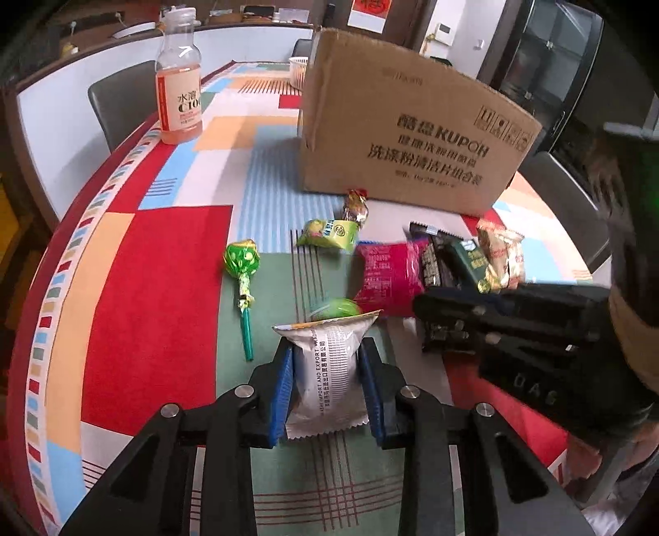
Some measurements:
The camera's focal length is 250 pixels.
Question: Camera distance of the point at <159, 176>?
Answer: About 8.5 in.

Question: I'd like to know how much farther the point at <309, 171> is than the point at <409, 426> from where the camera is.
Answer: About 5.5 in.

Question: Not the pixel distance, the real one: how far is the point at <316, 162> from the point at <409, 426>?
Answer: About 7.9 in.

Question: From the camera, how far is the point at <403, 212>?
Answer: About 9.6 in.

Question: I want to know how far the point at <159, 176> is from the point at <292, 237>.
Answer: About 6.9 in.

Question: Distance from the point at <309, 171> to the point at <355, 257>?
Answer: About 3.4 in.

